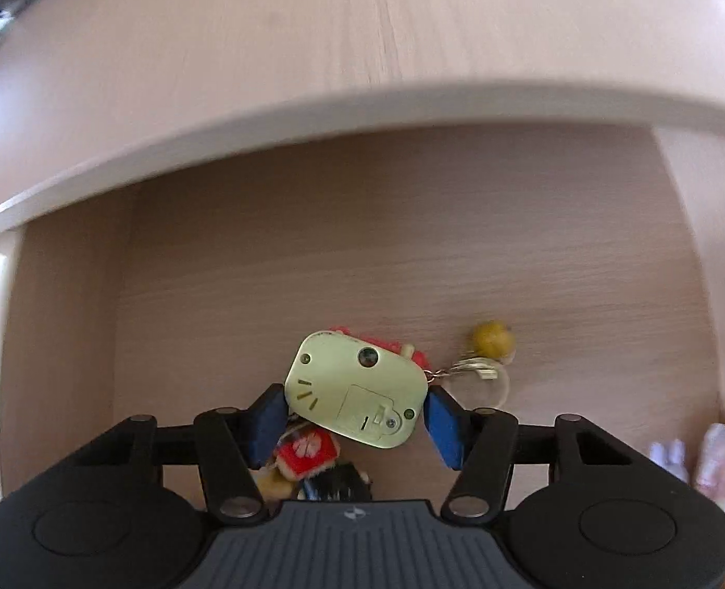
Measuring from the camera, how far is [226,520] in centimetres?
5.3

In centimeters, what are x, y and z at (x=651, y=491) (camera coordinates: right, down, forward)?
(5.4, 3.6, 5.1)

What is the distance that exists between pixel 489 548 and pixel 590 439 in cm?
4.6

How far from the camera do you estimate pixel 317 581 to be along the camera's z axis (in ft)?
0.136

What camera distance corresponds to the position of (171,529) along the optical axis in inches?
1.86

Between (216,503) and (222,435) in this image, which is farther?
(222,435)

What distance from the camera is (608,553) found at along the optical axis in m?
0.040

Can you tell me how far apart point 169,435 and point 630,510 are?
0.318 feet

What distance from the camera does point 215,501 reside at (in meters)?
0.057

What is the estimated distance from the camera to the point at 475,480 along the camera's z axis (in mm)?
66

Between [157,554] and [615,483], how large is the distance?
0.079m

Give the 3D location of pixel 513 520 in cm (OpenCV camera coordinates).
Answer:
(2.4, 3.6, 5.2)

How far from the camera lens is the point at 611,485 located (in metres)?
0.056

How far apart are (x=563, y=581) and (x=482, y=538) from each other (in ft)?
0.050

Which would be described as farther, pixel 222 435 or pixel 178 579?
pixel 222 435

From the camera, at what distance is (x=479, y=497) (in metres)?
0.060

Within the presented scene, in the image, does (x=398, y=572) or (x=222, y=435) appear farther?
(x=222, y=435)
